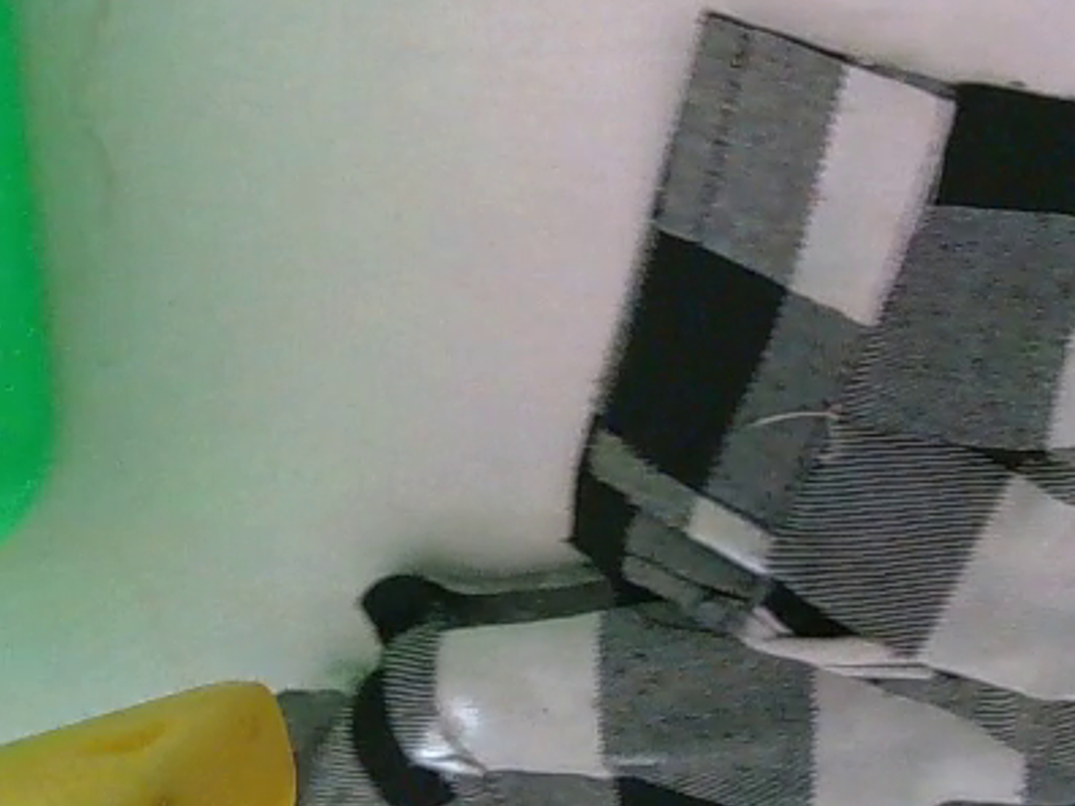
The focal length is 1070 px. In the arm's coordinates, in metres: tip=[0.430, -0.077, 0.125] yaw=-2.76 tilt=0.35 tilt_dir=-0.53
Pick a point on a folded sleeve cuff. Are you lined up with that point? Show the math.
Folded sleeve cuff: pixel (908, 370)
Spot straight below the gripper: (821, 453)
Error right in the picture ≈ 0.014 m
Error up in the picture ≈ 0.014 m
Picture right, in the arm's axes = (cos(yaw), sin(yaw)) = (cos(-2.76), sin(-2.76)) = (-0.928, -0.372)
Picture up, in the arm's axes = (-sin(yaw), cos(yaw)) = (0.372, -0.928)
Move = error right · picture right + error up · picture up = 0.014 · (-0.928, -0.372) + 0.014 · (0.372, -0.928) = (-0.008, -0.018) m
Goal = tip + move = (0.430, -0.077) + (-0.008, -0.018) = (0.422, -0.095) m
Length of the move = √((-0.008)² + (-0.018)²) = 0.01970 m
Lined up (within 0.02 m)? 0.01970 < 0.02, so yes
